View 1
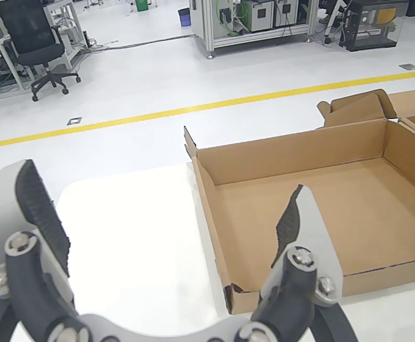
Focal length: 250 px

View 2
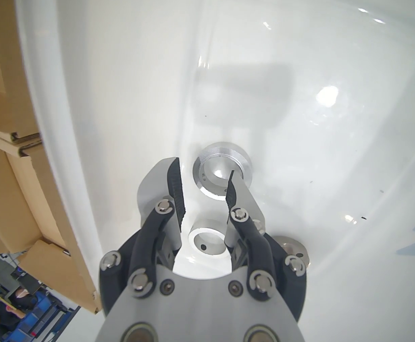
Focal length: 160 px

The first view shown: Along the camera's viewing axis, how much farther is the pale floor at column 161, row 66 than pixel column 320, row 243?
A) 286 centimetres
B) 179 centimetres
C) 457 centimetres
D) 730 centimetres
A)
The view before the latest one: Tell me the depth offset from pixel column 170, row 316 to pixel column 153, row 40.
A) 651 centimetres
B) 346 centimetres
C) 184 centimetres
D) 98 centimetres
B)
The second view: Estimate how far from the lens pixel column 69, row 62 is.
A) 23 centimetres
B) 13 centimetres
B)
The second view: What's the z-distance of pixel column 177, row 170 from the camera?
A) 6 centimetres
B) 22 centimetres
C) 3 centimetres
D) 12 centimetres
D)
